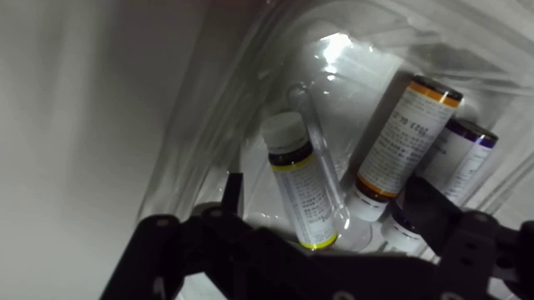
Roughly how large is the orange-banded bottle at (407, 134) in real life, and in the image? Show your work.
True size ~ 8.3 cm
Edge pixels: (357, 216), (440, 83)
Size in the image = sqrt((440 - 357)**2 + (216 - 83)**2) = 157 px
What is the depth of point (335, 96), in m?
0.162
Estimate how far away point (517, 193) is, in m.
0.187
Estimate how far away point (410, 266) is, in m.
0.092
